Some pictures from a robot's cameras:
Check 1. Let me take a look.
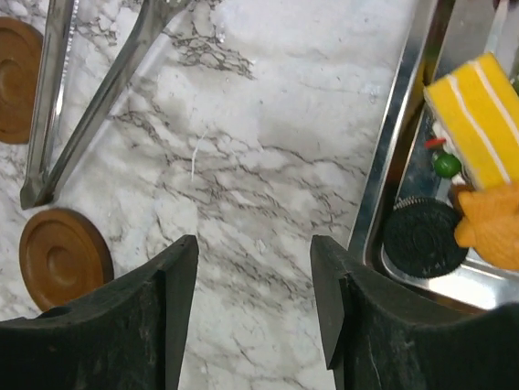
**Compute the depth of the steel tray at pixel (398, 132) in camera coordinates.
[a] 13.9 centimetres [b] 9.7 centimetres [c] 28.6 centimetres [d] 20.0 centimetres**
[d] 20.0 centimetres

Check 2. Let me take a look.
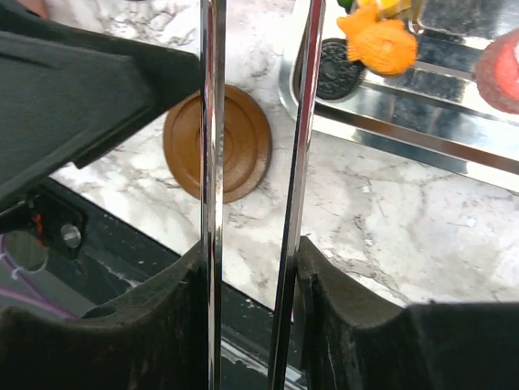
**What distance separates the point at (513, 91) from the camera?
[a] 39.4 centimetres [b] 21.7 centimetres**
[b] 21.7 centimetres

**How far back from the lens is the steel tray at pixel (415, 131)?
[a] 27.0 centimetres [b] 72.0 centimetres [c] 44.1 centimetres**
[a] 27.0 centimetres

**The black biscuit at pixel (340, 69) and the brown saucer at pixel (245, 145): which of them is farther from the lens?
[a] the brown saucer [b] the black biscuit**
[a] the brown saucer

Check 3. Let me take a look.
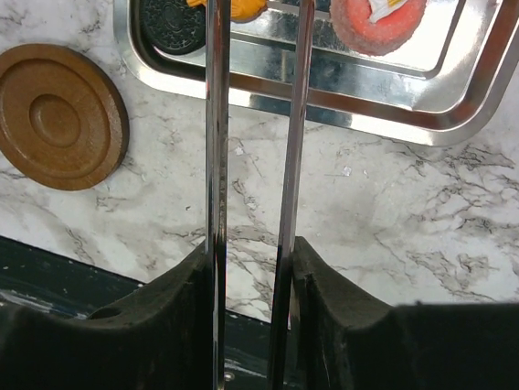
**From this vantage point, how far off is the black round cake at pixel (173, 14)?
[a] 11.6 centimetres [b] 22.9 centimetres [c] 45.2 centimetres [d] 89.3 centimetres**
[b] 22.9 centimetres

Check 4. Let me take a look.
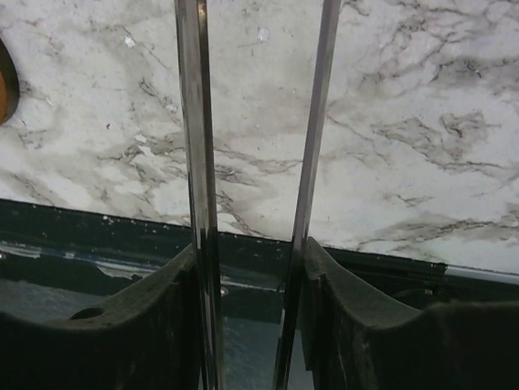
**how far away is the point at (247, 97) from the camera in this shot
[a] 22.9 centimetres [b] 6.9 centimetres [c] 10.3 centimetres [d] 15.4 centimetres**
[a] 22.9 centimetres

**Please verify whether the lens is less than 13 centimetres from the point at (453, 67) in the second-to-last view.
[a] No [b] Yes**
[a] No

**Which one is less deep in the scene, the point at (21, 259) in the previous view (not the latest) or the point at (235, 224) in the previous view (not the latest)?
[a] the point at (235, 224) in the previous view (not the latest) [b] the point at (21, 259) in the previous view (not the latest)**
[a] the point at (235, 224) in the previous view (not the latest)

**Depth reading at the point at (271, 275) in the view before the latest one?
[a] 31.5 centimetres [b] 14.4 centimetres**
[a] 31.5 centimetres

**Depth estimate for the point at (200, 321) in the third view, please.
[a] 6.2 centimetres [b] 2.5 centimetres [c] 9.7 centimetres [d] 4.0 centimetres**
[c] 9.7 centimetres

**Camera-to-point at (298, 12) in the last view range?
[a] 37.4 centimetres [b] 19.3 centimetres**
[b] 19.3 centimetres

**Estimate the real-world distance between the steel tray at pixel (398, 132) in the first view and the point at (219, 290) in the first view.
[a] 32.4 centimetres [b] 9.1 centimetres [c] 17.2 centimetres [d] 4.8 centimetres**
[c] 17.2 centimetres

